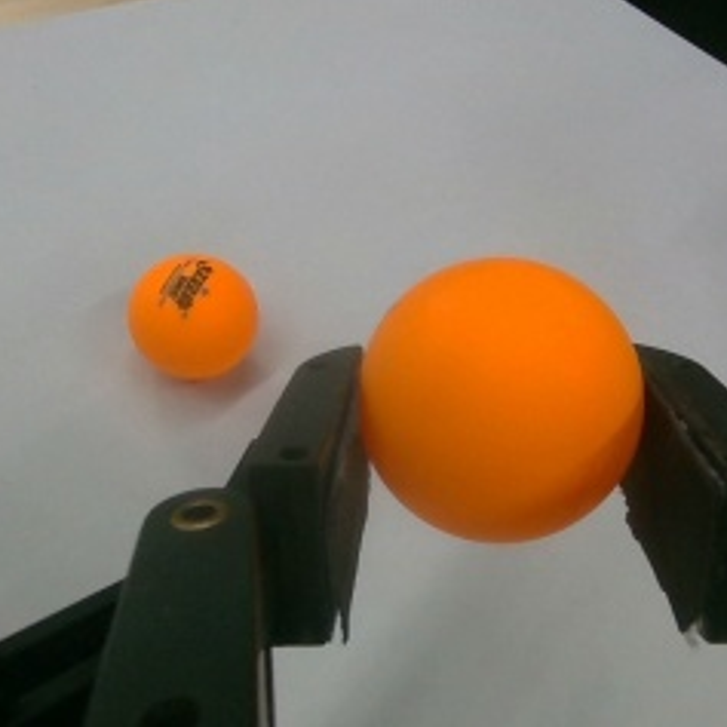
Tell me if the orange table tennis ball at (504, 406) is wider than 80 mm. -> No
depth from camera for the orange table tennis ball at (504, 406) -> Approx. 71 mm
